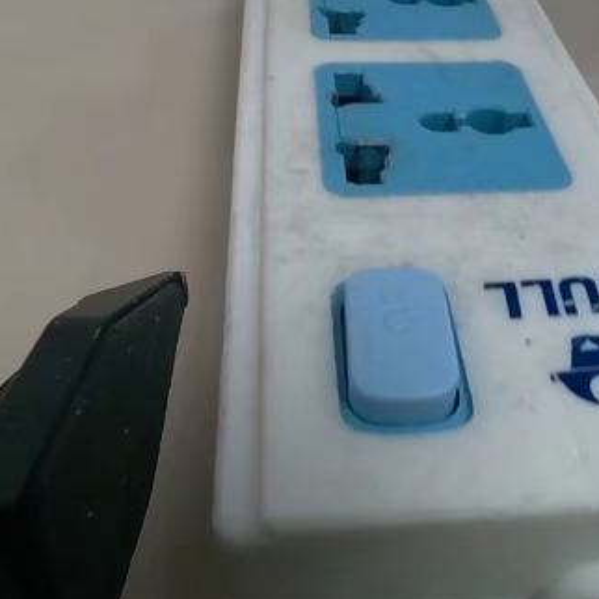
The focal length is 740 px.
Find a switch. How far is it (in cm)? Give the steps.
Position in the image: (404, 376)
Edges: (345, 346), (456, 346)
Size in the image = 456 − 345 = 111 px
Physical size ≈ 1.1 cm
Distance from the camera = focal length × physical size ÷ size in the image = 740 × 1.1 ÷ 111 = 7.3 cm
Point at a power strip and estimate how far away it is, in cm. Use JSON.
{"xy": [505, 426], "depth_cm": 7.2}
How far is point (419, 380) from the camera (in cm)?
7.2
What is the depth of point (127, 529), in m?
0.08
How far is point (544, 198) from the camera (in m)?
0.10
